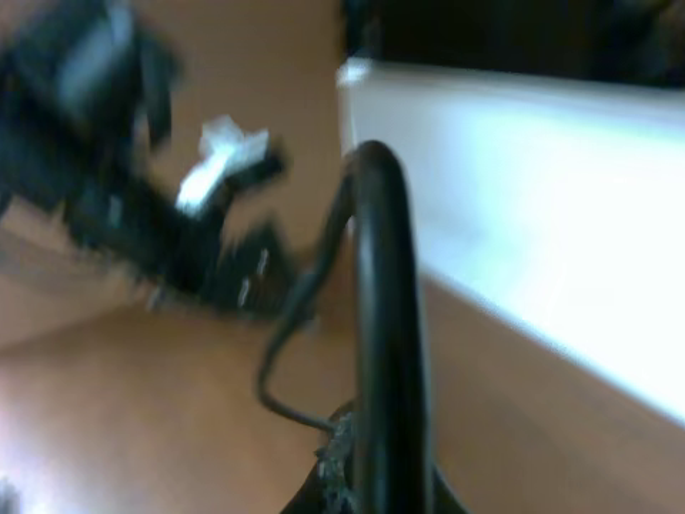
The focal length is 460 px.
The camera sees the spot at pixel (141,359) at a depth of 80.1 cm.
The camera sees the spot at pixel (260,420) at a depth of 65.7 cm.
The camera sees the spot at pixel (164,250) at a depth of 28.5 cm.
The camera sees the spot at pixel (12,461) at a depth of 63.8 cm.
